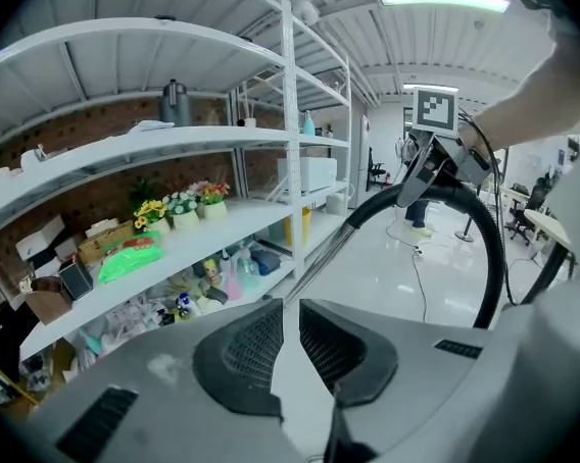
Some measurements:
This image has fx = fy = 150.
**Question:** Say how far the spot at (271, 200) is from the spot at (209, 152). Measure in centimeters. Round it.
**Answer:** Straight line: 60 cm.

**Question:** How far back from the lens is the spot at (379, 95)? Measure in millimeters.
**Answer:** About 3253 mm from the camera.

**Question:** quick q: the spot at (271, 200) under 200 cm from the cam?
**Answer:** yes

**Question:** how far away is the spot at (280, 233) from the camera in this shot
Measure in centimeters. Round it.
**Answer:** Depth: 134 cm.

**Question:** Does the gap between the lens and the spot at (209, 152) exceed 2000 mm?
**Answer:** no

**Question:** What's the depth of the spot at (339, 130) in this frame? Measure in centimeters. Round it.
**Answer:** Approximately 213 cm.

